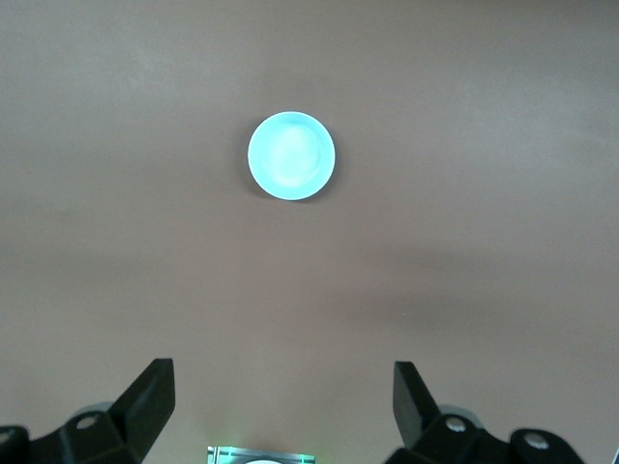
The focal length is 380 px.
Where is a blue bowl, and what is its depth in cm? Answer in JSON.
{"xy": [291, 155], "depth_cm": 55.5}
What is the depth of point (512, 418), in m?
0.685
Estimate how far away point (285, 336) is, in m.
0.625
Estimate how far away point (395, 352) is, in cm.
64.2
